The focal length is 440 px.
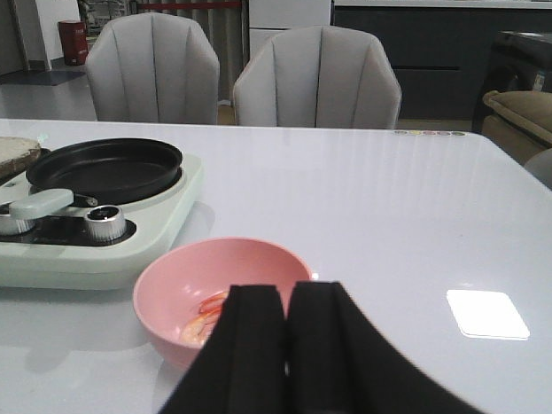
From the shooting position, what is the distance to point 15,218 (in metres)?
0.35

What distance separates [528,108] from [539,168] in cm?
86.7

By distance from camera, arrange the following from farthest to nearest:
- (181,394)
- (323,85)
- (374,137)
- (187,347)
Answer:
1. (323,85)
2. (374,137)
3. (187,347)
4. (181,394)

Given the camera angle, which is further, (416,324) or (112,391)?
(416,324)

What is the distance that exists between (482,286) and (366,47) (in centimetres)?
99.0

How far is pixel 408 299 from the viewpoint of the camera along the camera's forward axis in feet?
1.34

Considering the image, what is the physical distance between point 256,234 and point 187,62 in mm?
1365

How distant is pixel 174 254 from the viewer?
36.6 cm

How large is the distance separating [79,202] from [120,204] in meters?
0.04

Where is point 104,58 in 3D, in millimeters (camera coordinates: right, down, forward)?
(-636, -551, 1614)

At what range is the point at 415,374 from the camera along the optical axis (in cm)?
7.8

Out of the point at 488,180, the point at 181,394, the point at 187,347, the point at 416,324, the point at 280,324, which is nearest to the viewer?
the point at 181,394

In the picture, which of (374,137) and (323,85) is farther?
(323,85)

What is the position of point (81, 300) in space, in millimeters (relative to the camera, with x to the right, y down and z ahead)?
(-179, 85, 405)

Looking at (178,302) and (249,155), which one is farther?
(249,155)

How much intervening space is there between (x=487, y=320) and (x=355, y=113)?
38.51 inches

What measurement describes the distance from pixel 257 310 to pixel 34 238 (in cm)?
35.1

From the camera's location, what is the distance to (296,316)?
0.329 ft

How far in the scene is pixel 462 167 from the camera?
71.4 centimetres

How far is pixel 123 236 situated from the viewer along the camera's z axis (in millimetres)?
388

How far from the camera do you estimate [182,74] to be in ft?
5.65

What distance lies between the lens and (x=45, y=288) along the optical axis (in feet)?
1.37

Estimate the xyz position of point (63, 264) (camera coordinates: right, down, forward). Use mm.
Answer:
(-176, 47, 364)
